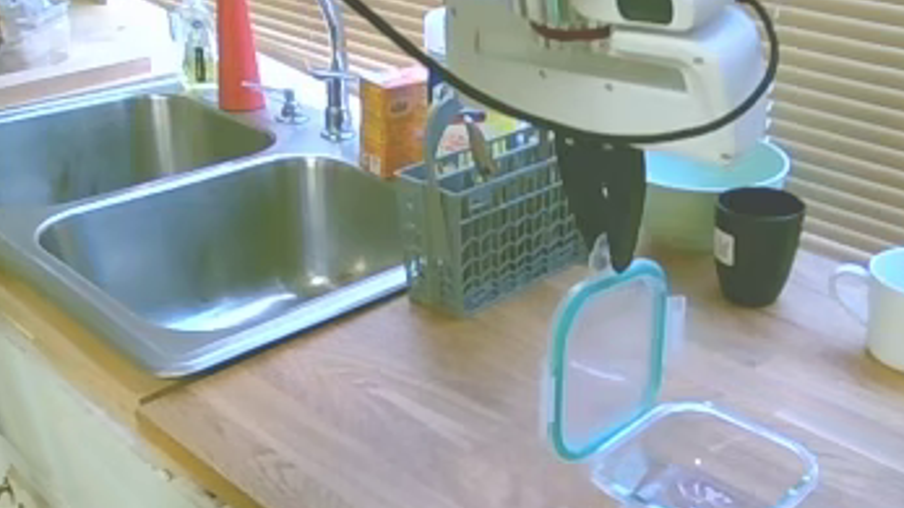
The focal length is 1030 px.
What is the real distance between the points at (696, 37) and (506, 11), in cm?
12.6
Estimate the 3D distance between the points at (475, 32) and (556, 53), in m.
0.056
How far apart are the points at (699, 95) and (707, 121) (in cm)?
1.4
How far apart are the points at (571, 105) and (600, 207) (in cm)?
7.2
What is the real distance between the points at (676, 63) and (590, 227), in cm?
14.2
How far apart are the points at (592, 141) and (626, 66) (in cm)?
6.5
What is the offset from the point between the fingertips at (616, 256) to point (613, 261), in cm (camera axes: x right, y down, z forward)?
-0.2, 0.4, -1.1
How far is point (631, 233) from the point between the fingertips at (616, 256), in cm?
2.4
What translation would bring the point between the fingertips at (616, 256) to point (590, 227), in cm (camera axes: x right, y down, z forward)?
-1.7, -1.7, -1.6
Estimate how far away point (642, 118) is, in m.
0.557
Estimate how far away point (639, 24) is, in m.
0.512
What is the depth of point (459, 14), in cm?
59.5
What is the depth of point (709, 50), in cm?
49.9
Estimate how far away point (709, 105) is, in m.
0.525
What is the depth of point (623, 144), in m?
0.586
